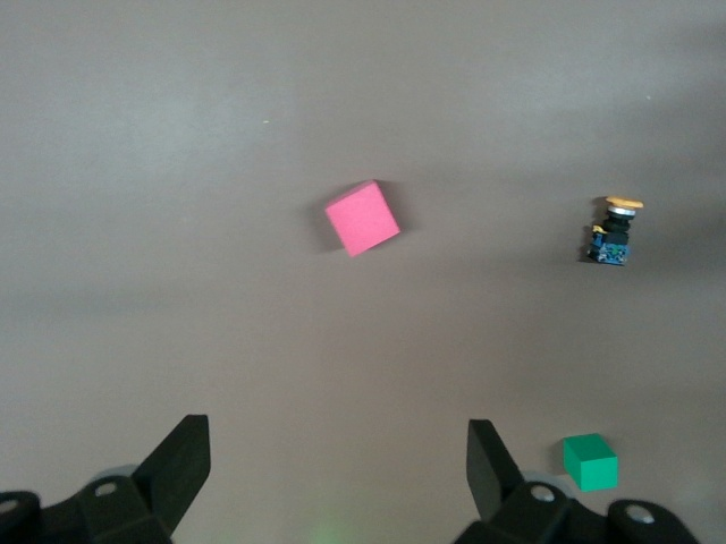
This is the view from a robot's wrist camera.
Question: What is the distance between the camera and the button @ (613, 231)?
Answer: Roughly 50.9 cm

Question: Which of these two is further from the camera: the pink cube @ (363, 218), the surface at (199, 334)?
Answer: The surface at (199, 334)

Question: depth from camera for the surface at (190, 483)
Answer: Roughly 13.5 cm

Question: what is distance of the surface at (666, 334) to the camera
Answer: Roughly 57.8 cm

